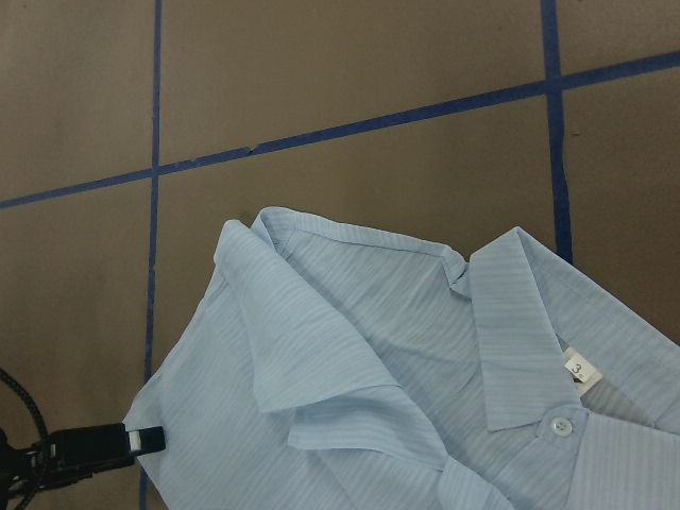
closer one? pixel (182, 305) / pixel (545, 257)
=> Pixel (545, 257).
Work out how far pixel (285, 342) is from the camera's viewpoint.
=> 16.2 in.
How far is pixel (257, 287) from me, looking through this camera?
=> 17.2 in.
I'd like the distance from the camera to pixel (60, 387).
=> 21.6 in.
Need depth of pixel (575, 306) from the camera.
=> 12.4 in.
